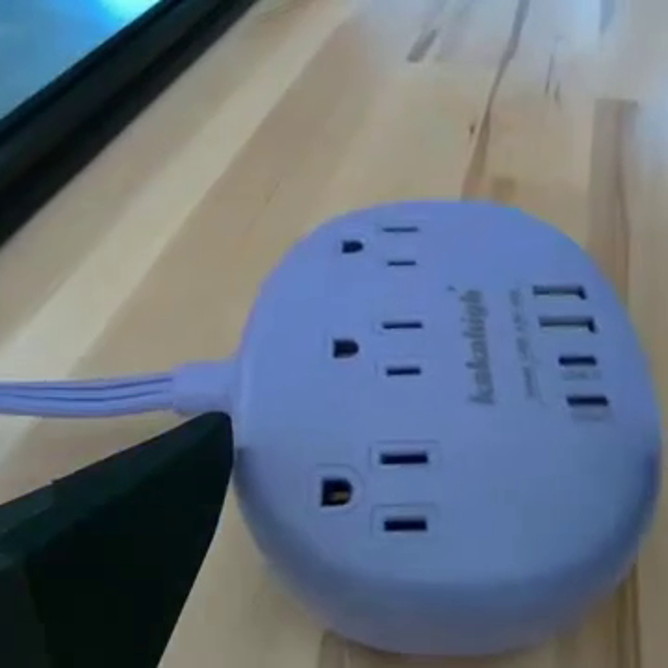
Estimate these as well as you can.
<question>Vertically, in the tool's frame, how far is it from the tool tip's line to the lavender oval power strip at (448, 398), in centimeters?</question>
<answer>up: 0.6 cm</answer>
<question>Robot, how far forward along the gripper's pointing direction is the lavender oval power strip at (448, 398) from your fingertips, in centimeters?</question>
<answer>0.8 cm</answer>
